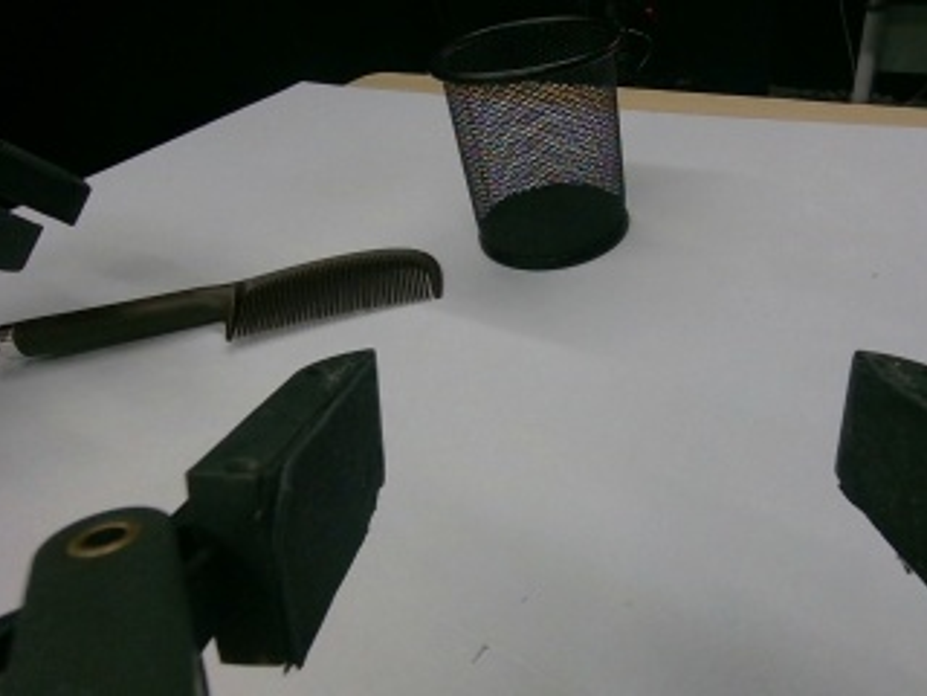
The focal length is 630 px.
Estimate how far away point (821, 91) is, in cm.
193.7
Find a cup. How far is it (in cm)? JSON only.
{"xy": [537, 137], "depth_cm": 27.7}
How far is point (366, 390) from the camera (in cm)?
8.8
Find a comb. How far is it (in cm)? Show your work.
Pixel: (233, 308)
Edges: (10, 355), (439, 267)
Span in the image = √((439 − 10)² + (355 − 267)²) = 438 px
Actual span ≈ 21.9 cm
Depth = focal length × actual span / span in the image = 630 × 21.9 / 438 = 31.5 cm
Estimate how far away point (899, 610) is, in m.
0.170
